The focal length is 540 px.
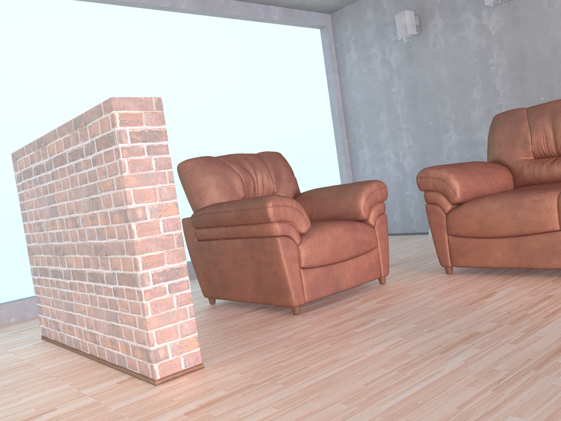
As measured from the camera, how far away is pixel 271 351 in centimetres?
218

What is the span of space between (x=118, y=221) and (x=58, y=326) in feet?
3.60

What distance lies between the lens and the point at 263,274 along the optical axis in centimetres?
280

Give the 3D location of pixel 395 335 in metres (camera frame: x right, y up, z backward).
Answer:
(0.46, -0.50, -2.15)

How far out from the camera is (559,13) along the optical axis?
4142 millimetres

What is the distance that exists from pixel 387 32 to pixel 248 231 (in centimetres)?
343

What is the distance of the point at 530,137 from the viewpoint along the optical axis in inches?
134

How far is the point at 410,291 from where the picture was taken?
9.48 ft

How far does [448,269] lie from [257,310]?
1166mm

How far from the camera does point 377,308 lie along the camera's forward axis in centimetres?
263

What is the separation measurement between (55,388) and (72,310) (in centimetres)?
54

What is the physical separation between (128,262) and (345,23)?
453 centimetres

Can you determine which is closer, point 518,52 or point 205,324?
point 205,324

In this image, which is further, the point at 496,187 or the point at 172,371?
the point at 496,187

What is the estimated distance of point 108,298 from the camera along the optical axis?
2201 millimetres

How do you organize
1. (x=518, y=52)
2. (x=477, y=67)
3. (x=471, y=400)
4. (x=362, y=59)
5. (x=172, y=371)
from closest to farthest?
(x=471, y=400)
(x=172, y=371)
(x=518, y=52)
(x=477, y=67)
(x=362, y=59)

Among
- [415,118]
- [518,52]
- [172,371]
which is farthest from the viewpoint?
[415,118]

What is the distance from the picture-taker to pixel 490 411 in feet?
4.52

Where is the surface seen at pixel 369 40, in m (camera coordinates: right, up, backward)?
(0.91, 1.75, -5.56)

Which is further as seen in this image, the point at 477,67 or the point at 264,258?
the point at 477,67

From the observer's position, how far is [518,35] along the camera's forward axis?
4396mm

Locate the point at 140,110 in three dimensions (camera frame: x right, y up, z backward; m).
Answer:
(-0.52, 0.37, -1.99)

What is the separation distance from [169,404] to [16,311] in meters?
2.44
